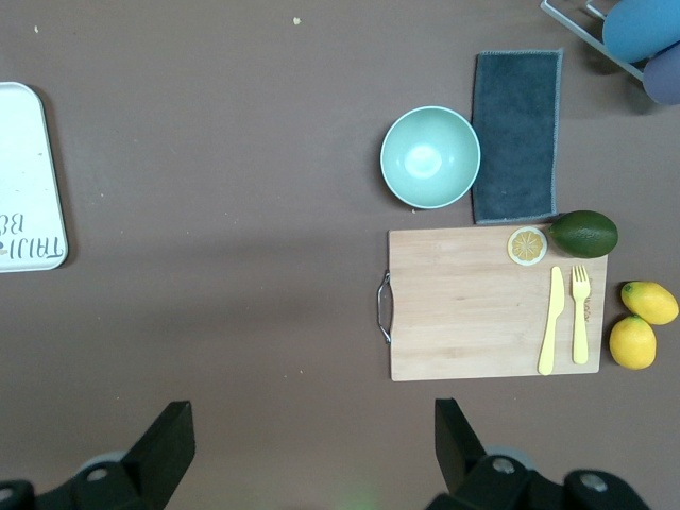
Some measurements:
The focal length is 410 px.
**Question:** Can you tell how far the cutting board at x=466, y=308 is from the camera?
**Answer:** 625 millimeters

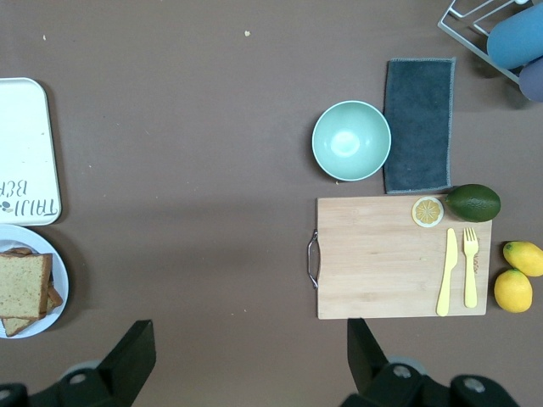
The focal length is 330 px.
**Question:** Can you tell how far the spot at pixel x=292, y=290 is from the camera?
**Answer:** 637 millimeters

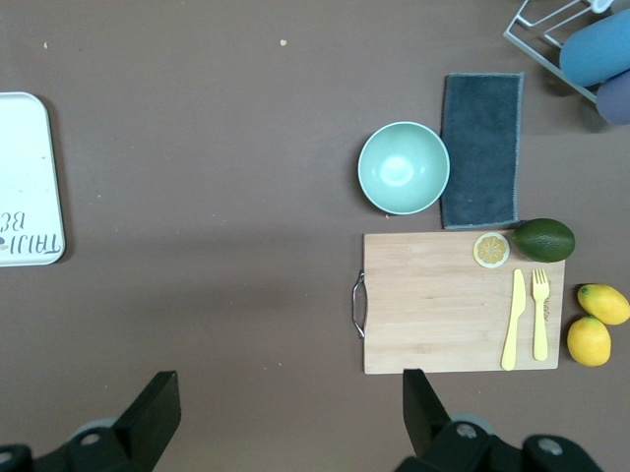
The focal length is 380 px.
**Question:** Can you tell how far the cutting board at x=458, y=300 is from the camera?
**Answer:** 622 millimeters

